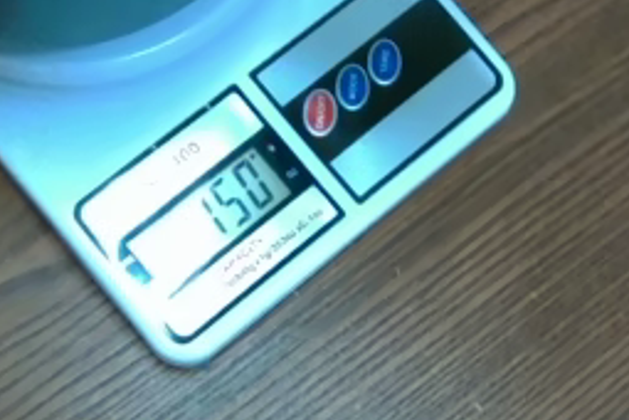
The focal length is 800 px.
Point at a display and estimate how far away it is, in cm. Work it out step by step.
Pixel: (240, 193)
Edges: (145, 269), (273, 168)
Size in the image = √((273 - 145)² + (269 - 168)²) = 163 px
True size ≈ 5.2 cm
Depth = focal length · true size / size in the image = 800 · 5.2 / 163 = 25.5 cm
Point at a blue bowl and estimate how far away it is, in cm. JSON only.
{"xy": [53, 8], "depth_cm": 19.6}
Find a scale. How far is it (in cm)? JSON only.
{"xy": [213, 144], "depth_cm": 25.7}
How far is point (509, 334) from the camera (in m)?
0.263
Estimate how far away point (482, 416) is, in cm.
25.6
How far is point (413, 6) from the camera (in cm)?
26.8
